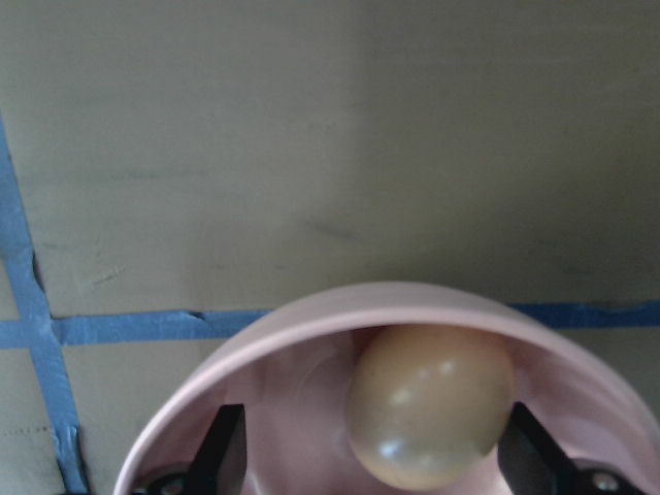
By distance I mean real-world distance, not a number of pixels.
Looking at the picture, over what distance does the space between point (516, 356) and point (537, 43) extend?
8.8cm

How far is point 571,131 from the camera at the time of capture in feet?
0.448

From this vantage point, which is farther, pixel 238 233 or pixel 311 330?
pixel 238 233

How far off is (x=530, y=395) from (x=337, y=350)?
0.062 meters

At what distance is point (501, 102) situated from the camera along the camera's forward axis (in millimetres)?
133

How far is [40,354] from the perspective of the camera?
15.5cm

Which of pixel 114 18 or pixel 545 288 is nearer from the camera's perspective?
pixel 114 18

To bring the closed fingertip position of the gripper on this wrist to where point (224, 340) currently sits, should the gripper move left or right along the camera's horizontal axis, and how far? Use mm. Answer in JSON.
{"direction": "left", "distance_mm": 47}

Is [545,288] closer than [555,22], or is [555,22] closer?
[555,22]

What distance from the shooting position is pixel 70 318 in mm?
151

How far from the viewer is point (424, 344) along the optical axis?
4.97 inches

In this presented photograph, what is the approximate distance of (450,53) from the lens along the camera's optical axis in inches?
5.05

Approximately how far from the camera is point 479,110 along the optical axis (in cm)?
13.4

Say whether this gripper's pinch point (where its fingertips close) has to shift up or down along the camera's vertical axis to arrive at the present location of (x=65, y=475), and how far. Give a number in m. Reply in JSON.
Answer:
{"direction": "down", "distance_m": 0.025}

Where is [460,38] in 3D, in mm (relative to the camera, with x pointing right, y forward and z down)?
(34, 127, -56)

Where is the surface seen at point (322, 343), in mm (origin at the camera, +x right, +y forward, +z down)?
(-4, 148, 30)

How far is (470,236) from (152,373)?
112mm

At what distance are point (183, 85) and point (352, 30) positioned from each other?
0.048 meters

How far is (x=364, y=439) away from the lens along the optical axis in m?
0.133

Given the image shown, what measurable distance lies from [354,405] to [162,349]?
0.065 meters

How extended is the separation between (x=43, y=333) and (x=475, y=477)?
0.486ft

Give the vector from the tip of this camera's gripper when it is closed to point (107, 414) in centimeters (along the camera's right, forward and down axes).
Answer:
(-9.0, 0.3, -0.1)

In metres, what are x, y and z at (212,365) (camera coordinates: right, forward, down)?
(-0.032, 0.128, 0.032)

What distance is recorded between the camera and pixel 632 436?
0.139m

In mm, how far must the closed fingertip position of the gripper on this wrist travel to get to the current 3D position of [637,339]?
95
